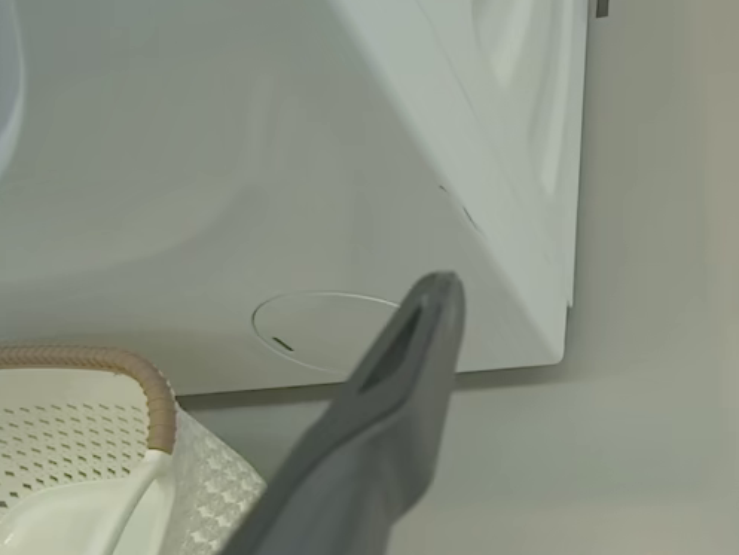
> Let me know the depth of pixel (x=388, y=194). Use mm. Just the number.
332
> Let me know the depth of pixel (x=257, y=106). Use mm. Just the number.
302
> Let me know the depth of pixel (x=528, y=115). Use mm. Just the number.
446
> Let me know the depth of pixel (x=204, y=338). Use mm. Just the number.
482
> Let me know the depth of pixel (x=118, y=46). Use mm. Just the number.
292
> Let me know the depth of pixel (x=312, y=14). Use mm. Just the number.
260
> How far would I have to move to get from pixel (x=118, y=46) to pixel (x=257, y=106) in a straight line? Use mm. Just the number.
49
